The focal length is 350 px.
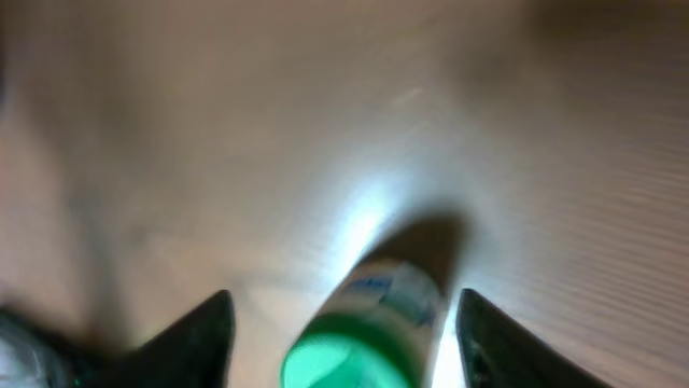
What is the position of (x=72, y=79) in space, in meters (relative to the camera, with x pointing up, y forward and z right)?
(0.095, 0.291, -0.226)

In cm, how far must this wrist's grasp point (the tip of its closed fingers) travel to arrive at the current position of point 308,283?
15.6

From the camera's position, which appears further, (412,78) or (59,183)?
(59,183)

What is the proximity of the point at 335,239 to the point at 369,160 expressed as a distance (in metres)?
0.058

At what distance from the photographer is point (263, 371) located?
0.286m

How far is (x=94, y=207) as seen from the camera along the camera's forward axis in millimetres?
322

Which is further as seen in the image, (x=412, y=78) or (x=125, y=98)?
(x=125, y=98)

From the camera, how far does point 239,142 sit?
24.0cm

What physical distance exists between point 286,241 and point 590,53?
7.86 inches

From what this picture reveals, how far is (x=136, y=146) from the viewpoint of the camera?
28.0cm

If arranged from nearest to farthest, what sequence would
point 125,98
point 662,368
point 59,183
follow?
point 662,368
point 125,98
point 59,183

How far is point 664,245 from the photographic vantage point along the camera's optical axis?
6.35 inches

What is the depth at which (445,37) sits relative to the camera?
0.579 feet

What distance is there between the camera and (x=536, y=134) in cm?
17.1

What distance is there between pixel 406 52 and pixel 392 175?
0.067m

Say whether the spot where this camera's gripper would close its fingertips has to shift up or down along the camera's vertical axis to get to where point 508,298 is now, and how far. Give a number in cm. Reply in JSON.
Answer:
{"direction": "down", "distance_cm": 2.4}

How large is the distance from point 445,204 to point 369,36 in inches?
4.00

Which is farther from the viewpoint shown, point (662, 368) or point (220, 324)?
point (662, 368)

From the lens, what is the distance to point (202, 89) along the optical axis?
9.51 inches

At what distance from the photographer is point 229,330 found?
0.091 meters

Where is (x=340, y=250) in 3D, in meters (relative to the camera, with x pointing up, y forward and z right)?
(-0.038, 0.230, 0.000)

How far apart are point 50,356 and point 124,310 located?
0.143 meters

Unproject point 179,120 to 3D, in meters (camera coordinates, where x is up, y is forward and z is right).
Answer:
(0.053, 0.256, -0.119)

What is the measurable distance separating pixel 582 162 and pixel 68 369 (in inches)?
20.20

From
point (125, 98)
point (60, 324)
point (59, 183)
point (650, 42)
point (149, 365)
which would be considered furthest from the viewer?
point (60, 324)

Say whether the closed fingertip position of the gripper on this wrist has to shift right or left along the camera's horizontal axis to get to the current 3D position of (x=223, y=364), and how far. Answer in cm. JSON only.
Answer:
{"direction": "left", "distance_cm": 3.0}

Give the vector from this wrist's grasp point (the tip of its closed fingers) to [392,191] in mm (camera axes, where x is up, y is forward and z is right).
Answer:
(36, 112, 30)
